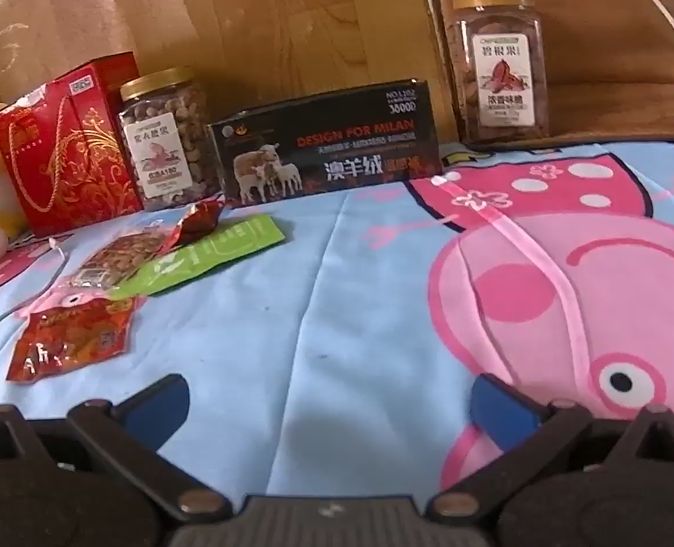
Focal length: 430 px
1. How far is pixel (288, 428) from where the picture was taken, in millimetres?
Approx. 149 mm.
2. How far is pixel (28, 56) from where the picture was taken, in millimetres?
Approx. 480 mm.
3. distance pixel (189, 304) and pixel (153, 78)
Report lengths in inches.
Approx. 11.2 in.
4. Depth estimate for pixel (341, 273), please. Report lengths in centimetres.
Approx. 23.3 cm.
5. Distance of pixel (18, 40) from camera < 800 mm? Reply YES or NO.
YES.
